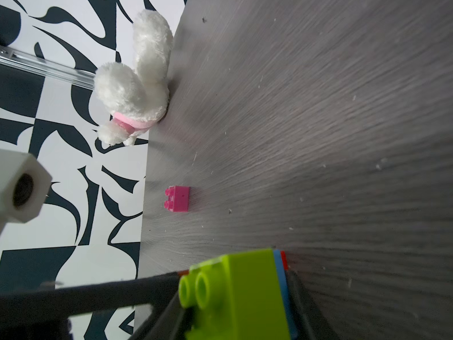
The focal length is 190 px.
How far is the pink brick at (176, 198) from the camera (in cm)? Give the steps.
True span: about 3.1 cm
Edge pixels: (176, 211), (178, 186)
Span in pixels = sqrt((178 - 176)^2 + (211 - 186)^2) = 25 px
Depth = focal length * true span / span in pixels = 190 * 3.1 / 25 = 23.6 cm
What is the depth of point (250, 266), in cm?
6.9
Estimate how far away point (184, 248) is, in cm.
25.7
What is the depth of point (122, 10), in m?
0.460
